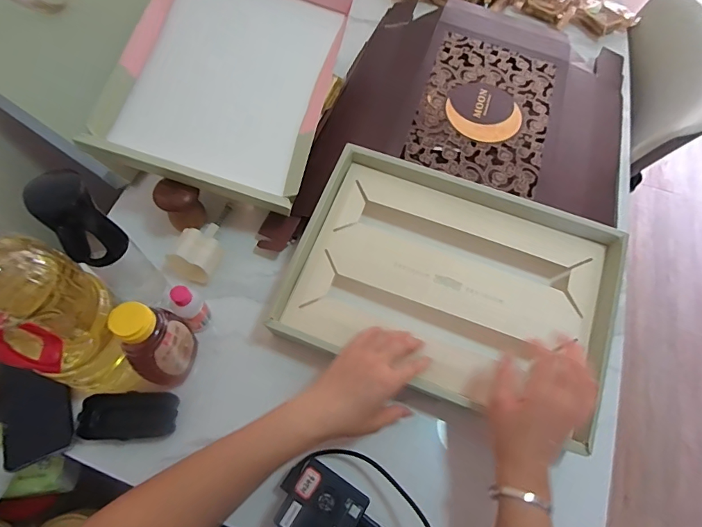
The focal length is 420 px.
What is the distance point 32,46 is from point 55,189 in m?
0.432

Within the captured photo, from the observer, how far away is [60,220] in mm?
387

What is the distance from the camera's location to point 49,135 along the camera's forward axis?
664 mm

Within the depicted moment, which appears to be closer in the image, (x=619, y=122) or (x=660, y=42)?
(x=619, y=122)

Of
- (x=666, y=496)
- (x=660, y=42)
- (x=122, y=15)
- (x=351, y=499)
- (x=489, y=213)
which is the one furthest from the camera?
(x=666, y=496)

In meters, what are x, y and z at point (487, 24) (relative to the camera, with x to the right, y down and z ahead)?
(0.267, -0.466, 0.820)

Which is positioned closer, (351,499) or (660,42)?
(351,499)

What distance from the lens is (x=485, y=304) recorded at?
21.18 inches

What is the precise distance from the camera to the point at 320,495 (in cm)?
44.2

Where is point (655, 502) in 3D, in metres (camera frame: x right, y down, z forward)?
(0.833, 0.652, 1.158)

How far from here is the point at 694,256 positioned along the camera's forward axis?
151.5cm

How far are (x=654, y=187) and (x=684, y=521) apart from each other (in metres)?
1.145

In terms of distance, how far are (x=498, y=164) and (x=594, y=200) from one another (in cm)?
16.1

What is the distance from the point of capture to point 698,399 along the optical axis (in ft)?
4.209

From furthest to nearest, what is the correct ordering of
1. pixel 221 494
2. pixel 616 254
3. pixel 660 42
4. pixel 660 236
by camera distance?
pixel 660 236
pixel 660 42
pixel 616 254
pixel 221 494

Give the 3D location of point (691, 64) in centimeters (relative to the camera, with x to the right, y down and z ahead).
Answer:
(62.2, -36.3, 77.3)

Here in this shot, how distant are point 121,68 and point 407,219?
0.475 meters

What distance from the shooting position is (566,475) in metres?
0.518

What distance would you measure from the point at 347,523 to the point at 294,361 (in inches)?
8.14

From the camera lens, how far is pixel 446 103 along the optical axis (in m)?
0.717

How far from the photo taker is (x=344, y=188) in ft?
2.003

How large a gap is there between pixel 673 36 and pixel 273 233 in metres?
0.863
